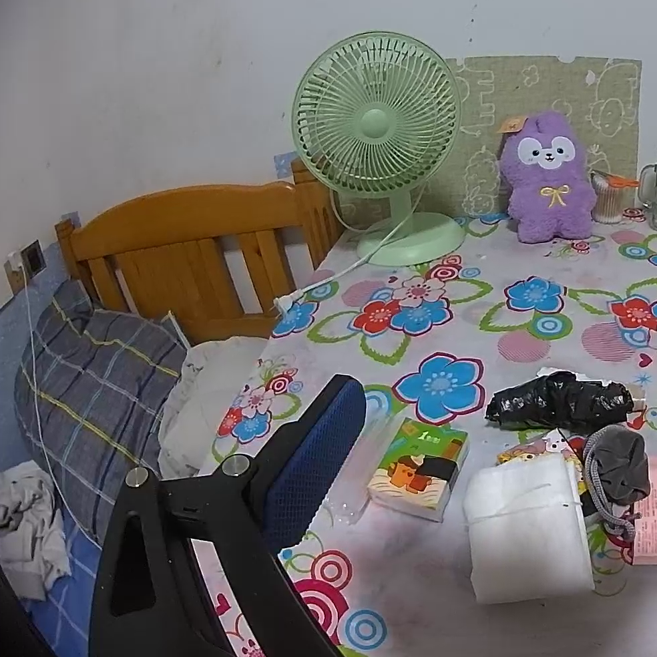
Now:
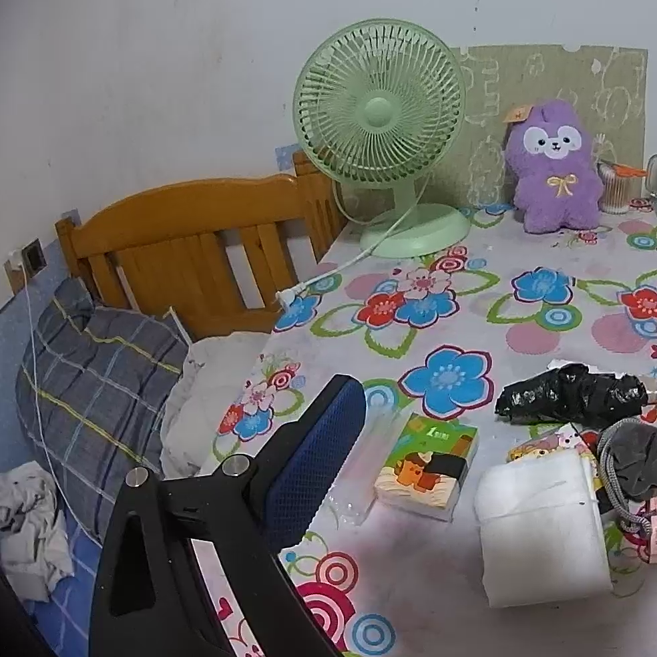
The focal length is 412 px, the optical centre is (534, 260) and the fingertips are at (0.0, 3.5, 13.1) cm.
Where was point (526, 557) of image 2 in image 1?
[511, 556]
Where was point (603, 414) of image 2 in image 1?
[589, 421]
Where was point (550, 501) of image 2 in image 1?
[534, 502]
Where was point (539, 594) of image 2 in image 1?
[524, 592]
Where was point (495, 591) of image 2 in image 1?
[482, 588]
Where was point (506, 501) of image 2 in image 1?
[493, 502]
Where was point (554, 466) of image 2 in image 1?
[540, 469]
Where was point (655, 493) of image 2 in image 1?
[639, 497]
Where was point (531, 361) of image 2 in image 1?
[522, 368]
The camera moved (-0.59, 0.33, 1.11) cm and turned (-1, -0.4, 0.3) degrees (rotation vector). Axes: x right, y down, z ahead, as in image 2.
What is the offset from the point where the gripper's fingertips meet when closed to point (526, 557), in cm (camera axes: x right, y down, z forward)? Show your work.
In image 1: (511, 556)
Lens distortion: too large to triangulate
Estimated depth ≈ 17.8 cm
Right of the camera ≈ -0.4 cm
Down from the camera ≈ 15.8 cm
Offset = (right, down, depth) − fingertips = (-0.4, 15.8, 17.8) − (0.0, 3.5, 13.1) = (-0.4, 12.3, 4.7) cm
Would closing now pinch that exact spot? no
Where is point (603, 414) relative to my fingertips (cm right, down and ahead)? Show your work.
In image 1: (589, 421)
Lens distortion: small
Corrected for the turn = (589, 421) rotated by (1, 0.4, -0.3) degrees = (592, 413)
Disparity in x = 592 − 603 = -11 px
Pixels from centre = 592 − 534 = 58 px
Depth = (focal length × move right − pixels from centre × move ahead) / disparity = (412 × (-0.59) − 58 × 1.11) / (-11) = (-243.08 − 64.38) / (-11) = -307.46 / (-11) = 28.0 cm
Right of the camera ≈ 4.9 cm
Down from the camera ≈ 11.1 cm
Offset = (right, down, depth) − fingertips = (4.9, 11.1, 28.0) − (0.0, 3.5, 13.1) = (4.9, 7.6, 14.9) cm
Would closing now pinch that exact spot? no
